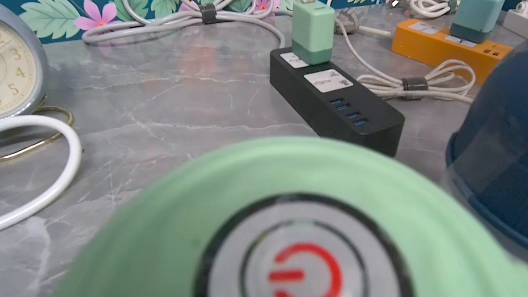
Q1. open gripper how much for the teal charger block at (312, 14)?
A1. My estimate is 1.6 inches.

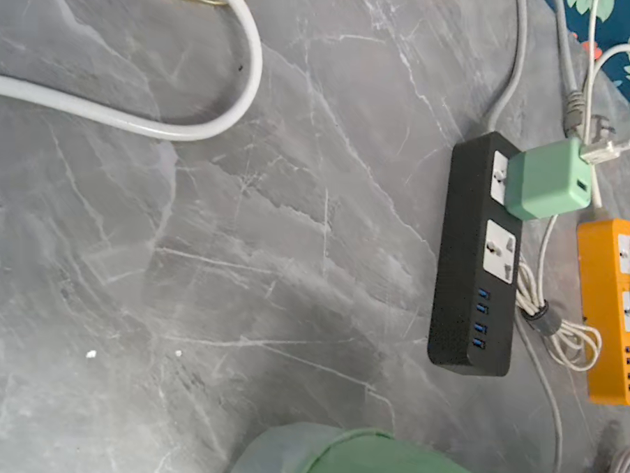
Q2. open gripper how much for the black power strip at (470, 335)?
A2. My estimate is 2.1 inches.

